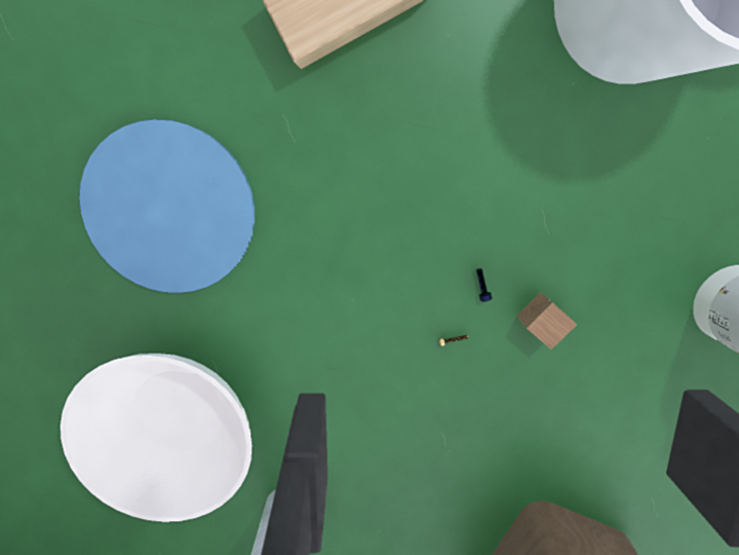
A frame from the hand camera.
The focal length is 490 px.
Prompt: please estimate depth for the cube at pixel (546, 321)
(in mm) No need to be exact. Number only.
Response: 295

Prompt: Could you estimate how far the bolt at pixel (483, 289) is from the camera, in mm? No need to be exact. Number only.
Response: 306

Prompt: Taking depth into account, what's the distance between the bolt at pixel (483, 289) and the spot at (459, 120), in mm? No need to be exact. Number only.
Response: 101

Prompt: Is the spot at (387, 484) further back in the scene than the spot at (1, 218)?
Response: yes

